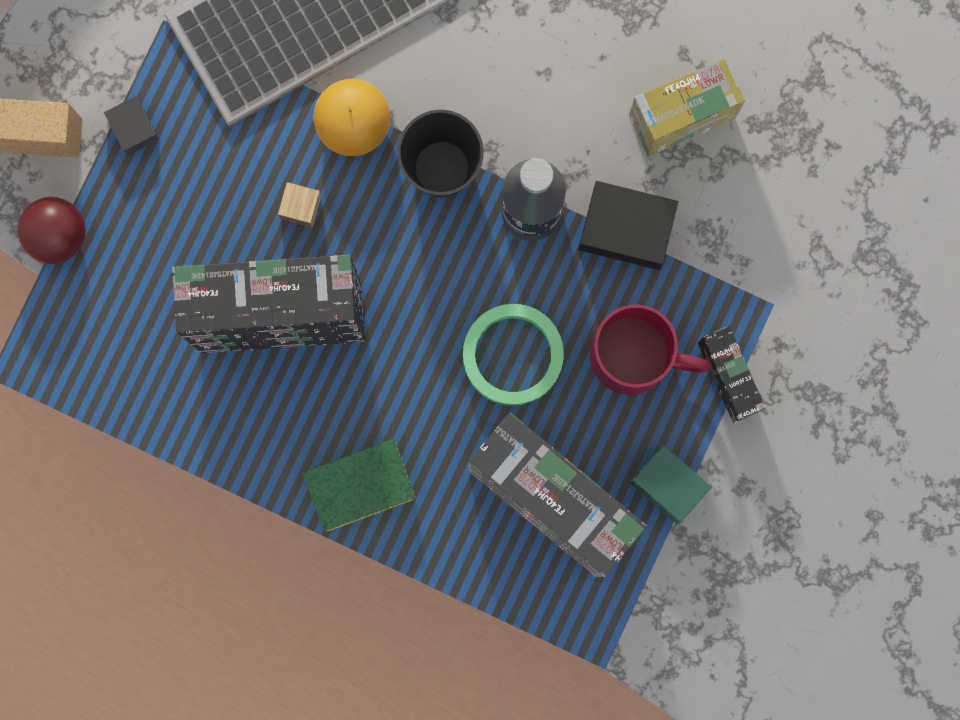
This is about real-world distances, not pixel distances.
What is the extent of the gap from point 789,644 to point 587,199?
48.6 centimetres

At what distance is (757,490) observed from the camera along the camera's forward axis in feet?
8.130

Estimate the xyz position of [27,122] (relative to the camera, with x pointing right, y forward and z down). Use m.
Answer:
(-0.440, 2.426, -0.231)

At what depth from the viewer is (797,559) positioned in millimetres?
2472

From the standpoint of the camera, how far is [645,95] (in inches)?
95.14

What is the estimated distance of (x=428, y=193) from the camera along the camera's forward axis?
241.3cm

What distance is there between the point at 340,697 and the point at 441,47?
94.1cm

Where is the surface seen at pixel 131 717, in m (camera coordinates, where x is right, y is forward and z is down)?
(-0.432, 3.088, 0.443)

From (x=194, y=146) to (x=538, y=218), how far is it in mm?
383

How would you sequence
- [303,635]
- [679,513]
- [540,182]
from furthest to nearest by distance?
[303,635]
[679,513]
[540,182]

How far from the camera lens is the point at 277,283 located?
2.283 meters

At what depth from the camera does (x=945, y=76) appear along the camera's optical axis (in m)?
2.514

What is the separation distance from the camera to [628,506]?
8.125 ft

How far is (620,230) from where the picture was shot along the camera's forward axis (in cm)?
245.4

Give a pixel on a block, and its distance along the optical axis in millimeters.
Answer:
(131,125), 2481 millimeters

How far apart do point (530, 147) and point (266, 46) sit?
11.16 inches

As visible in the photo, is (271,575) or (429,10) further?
(271,575)
